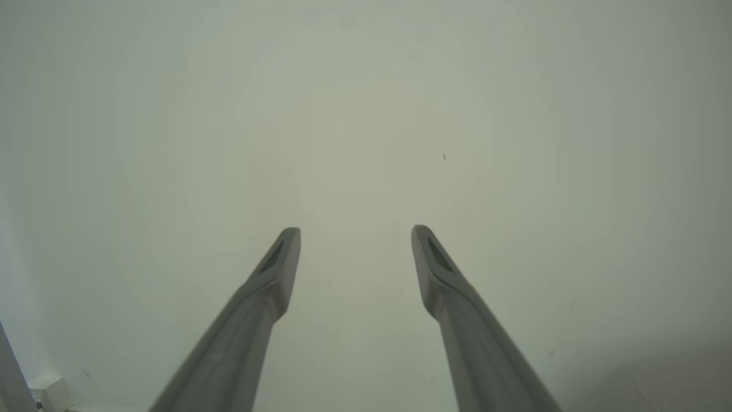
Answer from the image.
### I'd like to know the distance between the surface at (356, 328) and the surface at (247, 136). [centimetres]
Approximately 37.3 centimetres.

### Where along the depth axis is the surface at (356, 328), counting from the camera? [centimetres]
Maybe 48.9 centimetres.

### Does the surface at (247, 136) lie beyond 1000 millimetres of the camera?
no

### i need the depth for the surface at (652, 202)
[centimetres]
Roughly 37.4 centimetres from the viewpoint.

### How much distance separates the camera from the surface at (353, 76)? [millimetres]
409 millimetres, roughly.

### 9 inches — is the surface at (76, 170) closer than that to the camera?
no

